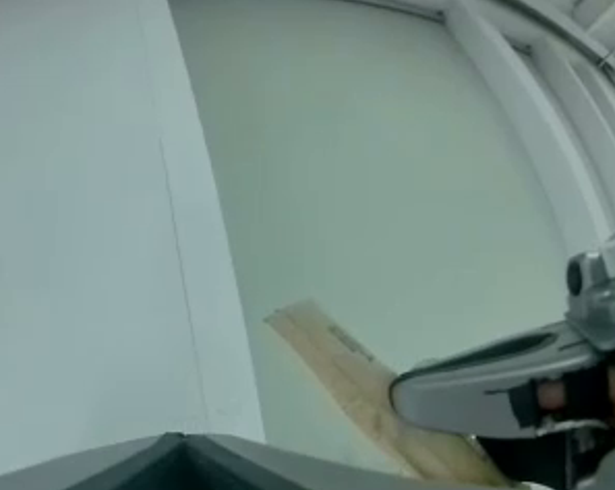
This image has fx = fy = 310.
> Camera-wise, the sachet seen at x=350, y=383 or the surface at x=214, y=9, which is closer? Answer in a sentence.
That would be the sachet seen at x=350, y=383.
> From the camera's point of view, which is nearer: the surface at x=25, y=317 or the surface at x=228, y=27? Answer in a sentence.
The surface at x=25, y=317 is nearer.
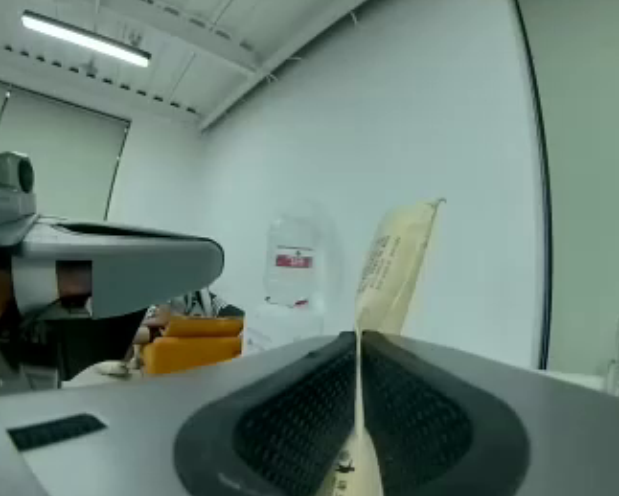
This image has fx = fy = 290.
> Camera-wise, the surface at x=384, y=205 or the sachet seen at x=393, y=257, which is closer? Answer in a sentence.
That would be the sachet seen at x=393, y=257.
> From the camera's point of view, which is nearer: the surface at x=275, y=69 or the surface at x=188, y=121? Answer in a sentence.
The surface at x=275, y=69 is nearer.
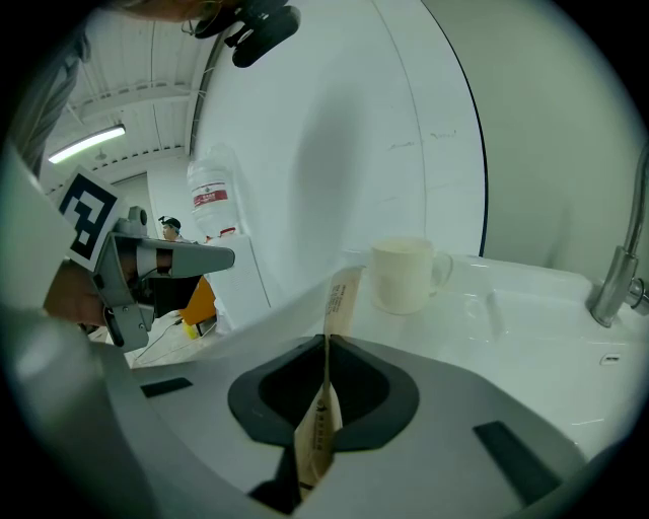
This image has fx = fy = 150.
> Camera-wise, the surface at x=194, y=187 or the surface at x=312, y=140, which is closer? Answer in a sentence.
That would be the surface at x=312, y=140.
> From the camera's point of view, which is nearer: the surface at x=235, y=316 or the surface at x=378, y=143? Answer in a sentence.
The surface at x=378, y=143 is nearer.
